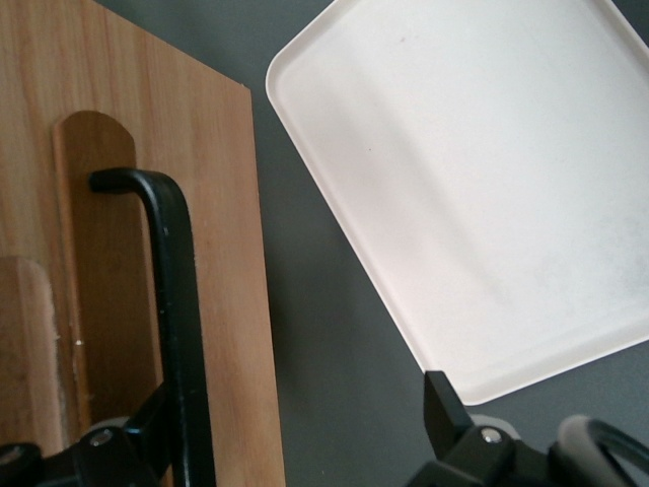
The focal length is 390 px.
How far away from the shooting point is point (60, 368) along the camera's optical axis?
0.418 feet

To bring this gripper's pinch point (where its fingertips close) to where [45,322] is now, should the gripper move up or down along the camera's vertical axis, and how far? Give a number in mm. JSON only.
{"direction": "up", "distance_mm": 28}

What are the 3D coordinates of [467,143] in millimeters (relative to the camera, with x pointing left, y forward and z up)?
(-120, 337, 87)

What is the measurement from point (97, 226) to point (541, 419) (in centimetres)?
35.9

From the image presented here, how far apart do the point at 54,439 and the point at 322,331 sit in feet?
0.970

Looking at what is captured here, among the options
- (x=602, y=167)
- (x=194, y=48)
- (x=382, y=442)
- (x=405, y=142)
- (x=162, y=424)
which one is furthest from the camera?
(x=194, y=48)

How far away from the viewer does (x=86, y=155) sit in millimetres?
142

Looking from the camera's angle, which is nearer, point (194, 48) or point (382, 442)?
point (382, 442)

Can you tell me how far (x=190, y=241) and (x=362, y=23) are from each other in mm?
324

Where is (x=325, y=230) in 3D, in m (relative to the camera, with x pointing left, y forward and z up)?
(0.004, 0.398, 0.013)

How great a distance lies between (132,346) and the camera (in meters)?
0.148

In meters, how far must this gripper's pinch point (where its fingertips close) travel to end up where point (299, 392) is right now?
0.289

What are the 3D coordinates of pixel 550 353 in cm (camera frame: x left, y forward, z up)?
(-18.3, 32.2, -9.1)

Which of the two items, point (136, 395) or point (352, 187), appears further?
point (352, 187)

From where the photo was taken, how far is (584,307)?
310 millimetres

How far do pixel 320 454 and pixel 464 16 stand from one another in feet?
1.465

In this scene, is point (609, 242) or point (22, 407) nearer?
point (22, 407)

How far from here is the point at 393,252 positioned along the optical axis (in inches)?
14.51

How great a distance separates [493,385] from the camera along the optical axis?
33.9 centimetres

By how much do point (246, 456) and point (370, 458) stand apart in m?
0.238

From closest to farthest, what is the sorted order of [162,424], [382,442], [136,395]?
[162,424]
[136,395]
[382,442]

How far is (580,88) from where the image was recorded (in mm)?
302

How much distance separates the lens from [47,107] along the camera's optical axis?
0.447 feet

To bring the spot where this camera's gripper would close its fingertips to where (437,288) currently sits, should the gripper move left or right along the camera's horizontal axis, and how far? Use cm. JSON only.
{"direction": "right", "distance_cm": 10.8}

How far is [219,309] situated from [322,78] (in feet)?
0.912

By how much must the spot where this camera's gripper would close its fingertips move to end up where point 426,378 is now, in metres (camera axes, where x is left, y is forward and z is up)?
(-0.043, -0.021, 0.007)

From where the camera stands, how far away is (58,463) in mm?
95
